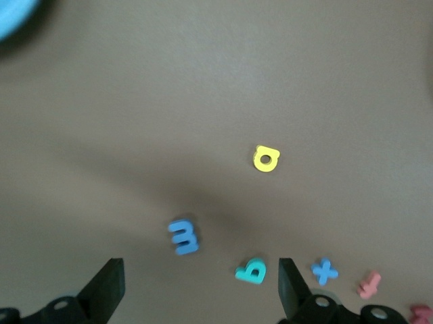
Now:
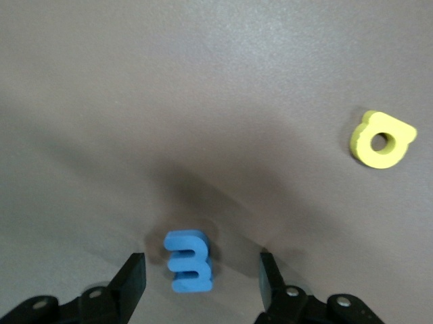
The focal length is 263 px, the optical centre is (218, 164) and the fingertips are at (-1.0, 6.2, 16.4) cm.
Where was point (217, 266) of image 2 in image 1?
[200, 236]
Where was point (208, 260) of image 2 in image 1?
[194, 233]
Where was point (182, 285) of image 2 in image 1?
[180, 250]
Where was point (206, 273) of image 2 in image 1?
[193, 240]
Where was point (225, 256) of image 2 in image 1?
[203, 229]
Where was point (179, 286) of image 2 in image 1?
[179, 251]
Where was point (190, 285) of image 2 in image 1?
[185, 249]
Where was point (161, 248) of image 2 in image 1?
[167, 231]
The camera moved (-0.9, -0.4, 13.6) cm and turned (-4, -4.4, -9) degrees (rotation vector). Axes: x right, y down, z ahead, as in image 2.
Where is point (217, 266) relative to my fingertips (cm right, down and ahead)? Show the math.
Match in image 1: (200, 236)
Lens distortion: small
Corrected for the turn = (200, 236) rotated by (4, 4.4, 9) degrees = (211, 214)
Parallax in y = 214 − 266 = -52 px
Pixels from centre = 214 − 164 = 50 px
Depth = (focal length × move down − pixels from centre × move ahead) / parallax = (263 × (-0.4) − 50 × 13.6) / (-52) = (-105.2 − 680) / (-52) = -785.2 / (-52) = 15.1 cm
Right of the camera = (x − centre x) × depth / focal length = (217 − 218) × 15.1 / 263 = -0.1 cm
Down from the camera = (y − centre y) × depth / focal length = (266 − 164) × 15.1 / 263 = 5.9 cm
From the fingertips = (right, down, depth) − fingertips = (-0.1, 5.9, 15.1) − (-1.0, 6.2, 16.4) = (0.9, -0.3, -1.3) cm
Is that point where the fingertips would close? yes
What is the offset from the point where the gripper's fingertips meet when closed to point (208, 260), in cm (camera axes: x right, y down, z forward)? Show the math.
Match in image 1: (194, 233)
Lens distortion: small
Corrected for the turn = (194, 233) rotated by (4, 4.4, 9) degrees = (206, 211)
Parallax in y = 211 − 260 = -49 px
Pixels from centre = 211 − 164 = 47 px
Depth = (focal length × move down − pixels from centre × move ahead) / parallax = (263 × (-0.4) − 47 × 13.6) / (-49) = (-105.2 − 639.2) / (-49) = -744.4 / (-49) = 15.2 cm
Right of the camera = (x − centre x) × depth / focal length = (208 − 218) × 15.2 / 263 = -0.6 cm
Down from the camera = (y − centre y) × depth / focal length = (260 − 164) × 15.2 / 263 = 5.5 cm
From the fingertips = (right, down, depth) − fingertips = (-0.6, 5.5, 15.2) − (-1.0, 6.2, 16.4) = (0.4, -0.7, -1.2) cm
Is that point where the fingertips would close? yes
